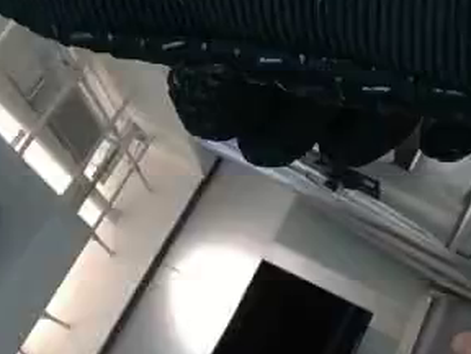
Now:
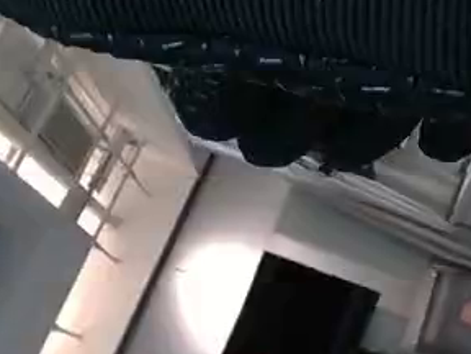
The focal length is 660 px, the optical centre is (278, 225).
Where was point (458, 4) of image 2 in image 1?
on the gripper
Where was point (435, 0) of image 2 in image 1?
on the gripper
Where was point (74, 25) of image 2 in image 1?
on the gripper
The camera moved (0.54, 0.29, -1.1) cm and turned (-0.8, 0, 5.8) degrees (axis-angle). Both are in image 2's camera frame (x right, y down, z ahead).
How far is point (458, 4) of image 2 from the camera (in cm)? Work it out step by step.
Match in image 1: it moves with the camera, so can't triangulate
Depth ≈ 6.5 cm
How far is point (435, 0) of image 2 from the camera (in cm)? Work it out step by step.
Match in image 1: it moves with the camera, so can't triangulate
Depth ≈ 6.5 cm
